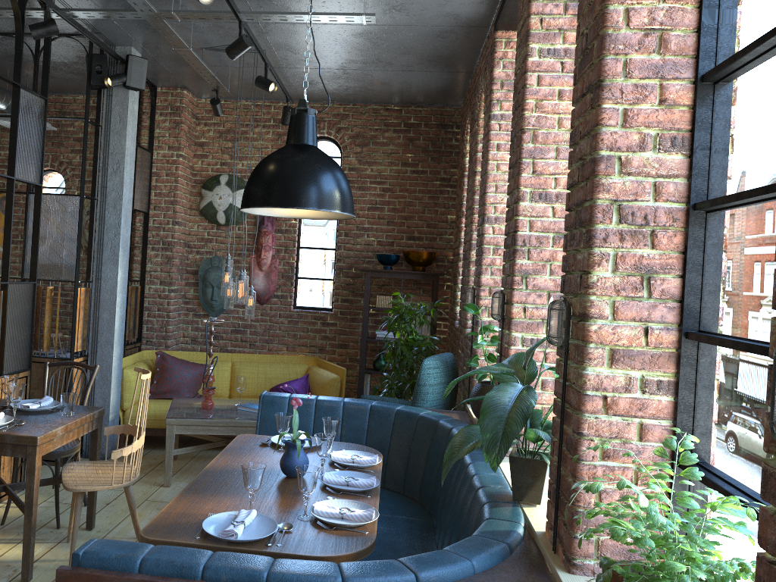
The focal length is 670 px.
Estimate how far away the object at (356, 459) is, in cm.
338.0
